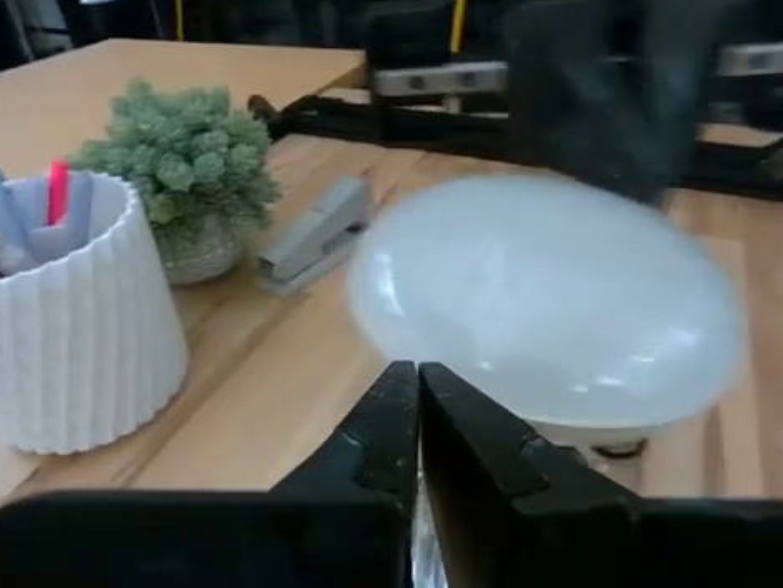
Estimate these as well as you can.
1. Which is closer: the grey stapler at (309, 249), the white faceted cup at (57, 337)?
the white faceted cup
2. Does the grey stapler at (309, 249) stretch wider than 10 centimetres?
no
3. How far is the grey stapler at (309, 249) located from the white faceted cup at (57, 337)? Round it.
approx. 20 centimetres
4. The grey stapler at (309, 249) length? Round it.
approx. 12 centimetres
